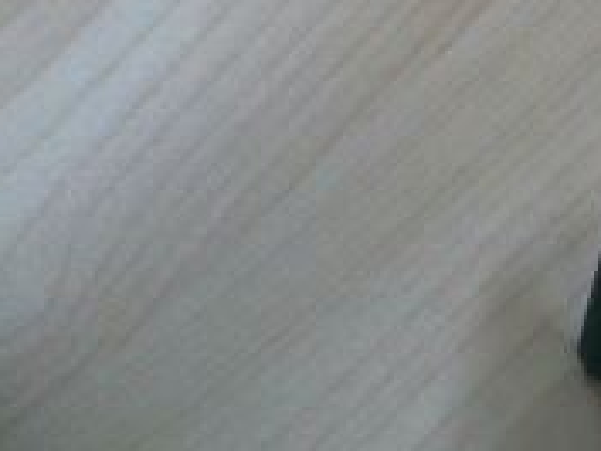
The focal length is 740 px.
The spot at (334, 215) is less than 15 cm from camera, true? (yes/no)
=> yes
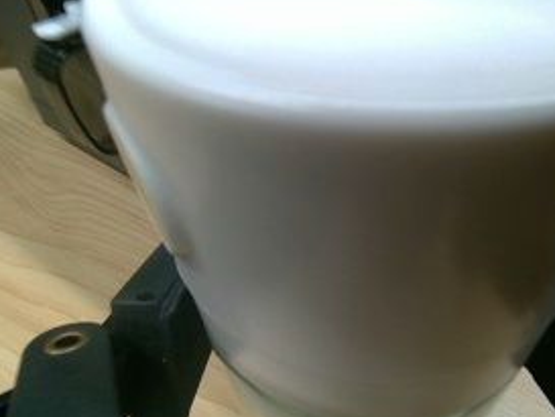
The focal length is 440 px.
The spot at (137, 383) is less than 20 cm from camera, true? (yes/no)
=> yes
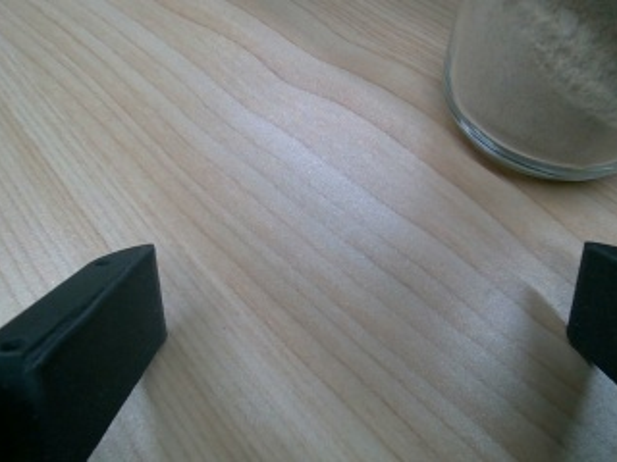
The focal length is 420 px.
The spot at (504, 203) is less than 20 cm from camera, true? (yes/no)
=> yes
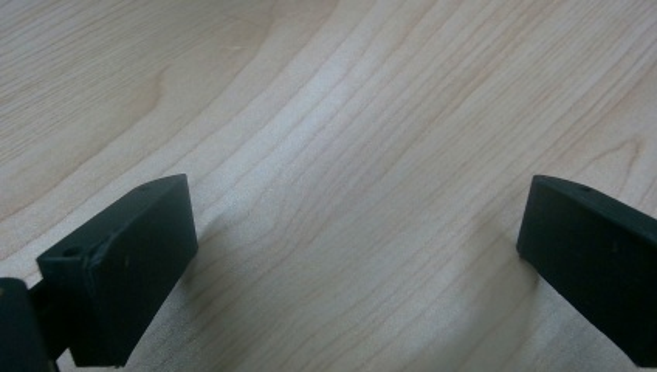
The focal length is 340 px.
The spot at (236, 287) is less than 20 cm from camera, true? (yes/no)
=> yes
